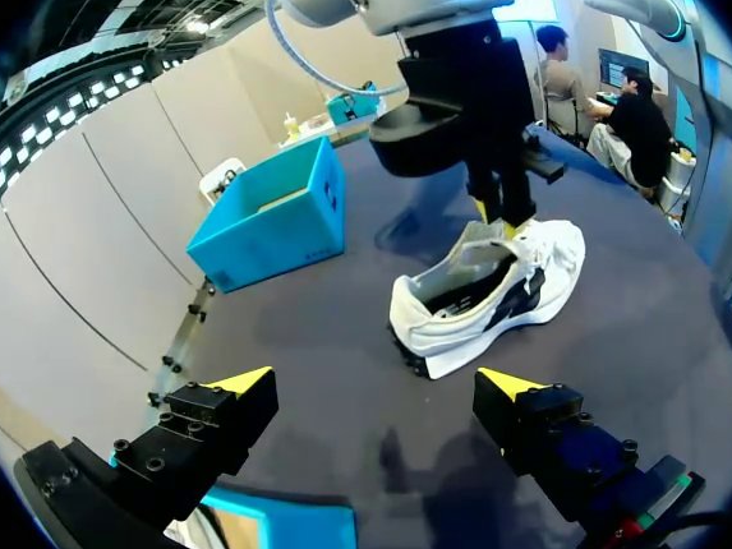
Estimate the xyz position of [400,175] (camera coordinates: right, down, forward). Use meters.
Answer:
(0.021, -0.060, 0.155)

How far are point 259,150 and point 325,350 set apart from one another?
267.1 centimetres

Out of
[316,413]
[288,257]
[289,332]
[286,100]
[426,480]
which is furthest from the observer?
[286,100]

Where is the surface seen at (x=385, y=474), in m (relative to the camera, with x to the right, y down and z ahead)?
(0.018, 0.210, 0.227)

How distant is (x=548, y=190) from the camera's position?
42.4cm

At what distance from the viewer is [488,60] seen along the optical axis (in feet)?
0.331

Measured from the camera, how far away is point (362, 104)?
1.439 m

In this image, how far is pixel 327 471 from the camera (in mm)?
245

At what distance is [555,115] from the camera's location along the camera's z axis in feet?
4.640

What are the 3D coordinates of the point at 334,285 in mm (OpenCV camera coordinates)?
(-53, 18, 450)

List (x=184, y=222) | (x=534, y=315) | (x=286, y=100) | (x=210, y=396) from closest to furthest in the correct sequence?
(x=210, y=396) → (x=534, y=315) → (x=184, y=222) → (x=286, y=100)

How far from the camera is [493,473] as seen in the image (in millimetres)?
189

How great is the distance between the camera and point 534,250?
250 millimetres

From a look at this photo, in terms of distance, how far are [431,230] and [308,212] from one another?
0.212 meters

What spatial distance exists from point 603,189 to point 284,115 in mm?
2616

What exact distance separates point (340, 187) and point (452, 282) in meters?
0.431

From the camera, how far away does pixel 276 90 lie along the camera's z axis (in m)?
2.004

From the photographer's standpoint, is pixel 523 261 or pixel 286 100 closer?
pixel 523 261

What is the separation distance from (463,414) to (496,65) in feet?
0.991

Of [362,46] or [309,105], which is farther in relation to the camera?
[309,105]

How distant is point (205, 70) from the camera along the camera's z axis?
5.359 ft

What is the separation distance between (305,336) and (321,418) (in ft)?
0.437

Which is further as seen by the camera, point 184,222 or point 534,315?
point 184,222
